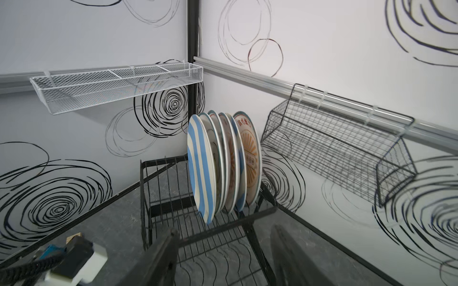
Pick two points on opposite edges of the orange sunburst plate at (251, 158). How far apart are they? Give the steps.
True size ~ 15.9 cm
Opposite edges: (243, 112), (256, 199)
Apparent size = sqrt((256 - 243)**2 + (199 - 112)**2) = 88 px
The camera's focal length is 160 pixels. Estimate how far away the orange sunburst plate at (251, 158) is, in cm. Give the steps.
Depth = focal length * true size / apparent size = 160 * 15.9 / 88 = 28.9 cm
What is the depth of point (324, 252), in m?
0.521
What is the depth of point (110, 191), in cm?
61.4
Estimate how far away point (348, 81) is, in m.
0.405
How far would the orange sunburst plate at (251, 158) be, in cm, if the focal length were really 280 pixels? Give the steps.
Depth = focal length * true size / apparent size = 280 * 15.9 / 88 = 50.6 cm
